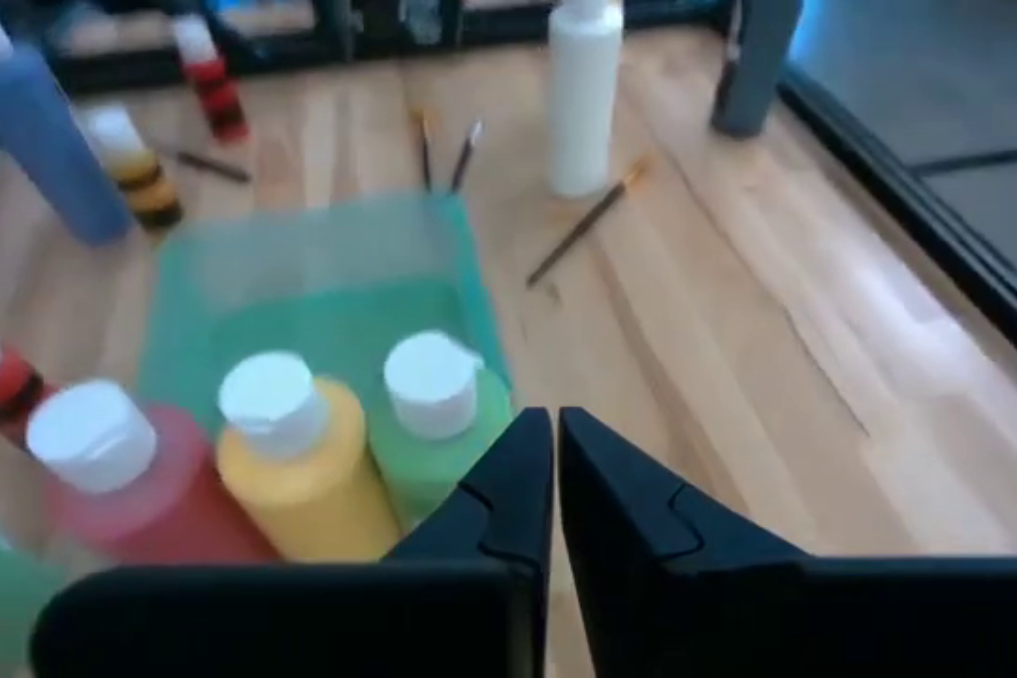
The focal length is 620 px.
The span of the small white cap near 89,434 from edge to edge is 34mm.
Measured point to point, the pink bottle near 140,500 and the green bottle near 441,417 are 96mm apart.
